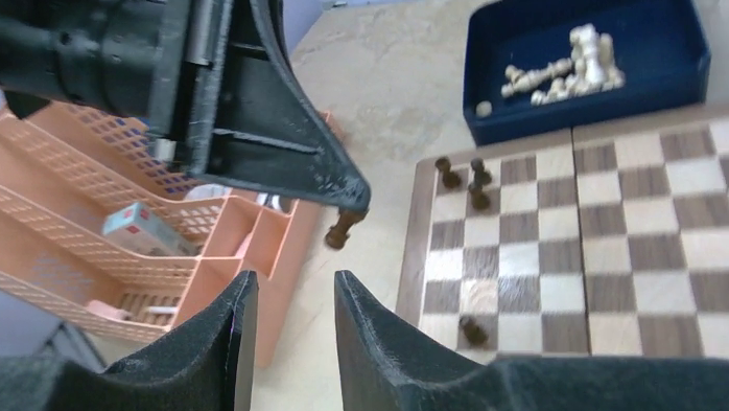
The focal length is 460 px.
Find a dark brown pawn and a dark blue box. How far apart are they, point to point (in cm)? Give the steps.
Dark brown pawn: pixel (474, 333), depth ≈ 34.1 cm
Dark blue box: pixel (637, 6), depth ≈ 45.6 cm
Gap in the image plane ≈ 37.2 cm
Depth gap = 45.6 - 34.1 = 11.5 cm
Straight-line distance = √(gap in the image plane² + depth gap²) = √(37.2² + 11.5²) = 38.9 cm
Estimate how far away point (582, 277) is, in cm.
32.7
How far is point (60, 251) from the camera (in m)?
0.604
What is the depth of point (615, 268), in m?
0.318
